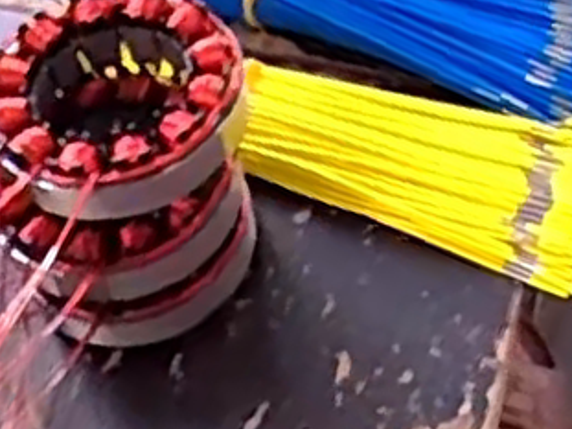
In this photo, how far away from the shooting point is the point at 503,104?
19.40 inches

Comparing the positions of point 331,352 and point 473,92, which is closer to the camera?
point 331,352

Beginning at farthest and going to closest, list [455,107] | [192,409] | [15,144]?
[455,107], [192,409], [15,144]

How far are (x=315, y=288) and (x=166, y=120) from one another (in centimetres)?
10.3

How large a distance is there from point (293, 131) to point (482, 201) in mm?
82

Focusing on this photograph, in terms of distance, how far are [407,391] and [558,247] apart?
0.261ft

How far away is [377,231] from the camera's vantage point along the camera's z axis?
476 millimetres

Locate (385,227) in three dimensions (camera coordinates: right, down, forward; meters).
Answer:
(0.039, 0.005, 0.476)

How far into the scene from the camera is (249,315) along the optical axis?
0.460 metres

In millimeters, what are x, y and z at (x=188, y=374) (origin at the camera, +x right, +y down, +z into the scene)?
(-35, 58, 446)

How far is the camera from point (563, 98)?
48.9 centimetres

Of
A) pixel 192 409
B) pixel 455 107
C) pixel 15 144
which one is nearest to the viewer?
pixel 15 144

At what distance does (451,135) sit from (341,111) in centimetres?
4.7

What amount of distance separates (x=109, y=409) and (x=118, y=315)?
0.120 feet

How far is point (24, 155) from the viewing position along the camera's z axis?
0.391m

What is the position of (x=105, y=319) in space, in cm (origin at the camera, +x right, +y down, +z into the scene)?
(-6.3, 3.7, 43.5)

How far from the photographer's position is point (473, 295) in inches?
17.80

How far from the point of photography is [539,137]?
47.7 centimetres

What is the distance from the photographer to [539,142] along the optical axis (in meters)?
0.475

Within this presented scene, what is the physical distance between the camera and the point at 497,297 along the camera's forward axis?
451 millimetres

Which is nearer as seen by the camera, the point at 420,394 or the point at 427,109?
the point at 420,394

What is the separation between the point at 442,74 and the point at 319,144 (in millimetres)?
65

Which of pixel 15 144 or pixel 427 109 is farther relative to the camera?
pixel 427 109
